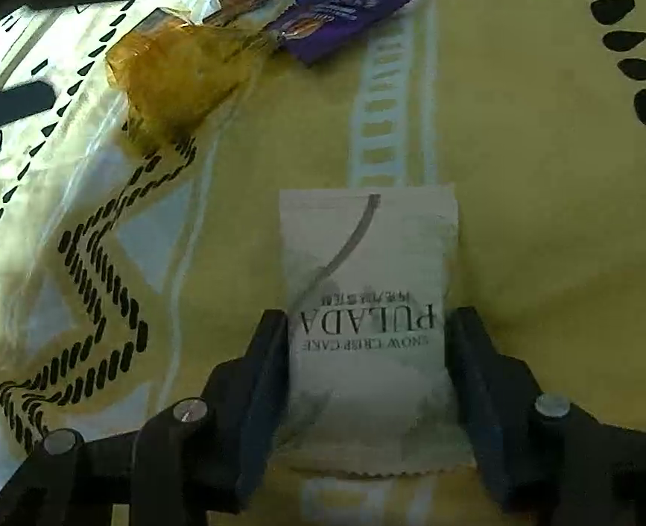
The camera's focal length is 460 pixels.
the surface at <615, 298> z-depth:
9.2 centimetres
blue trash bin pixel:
not found
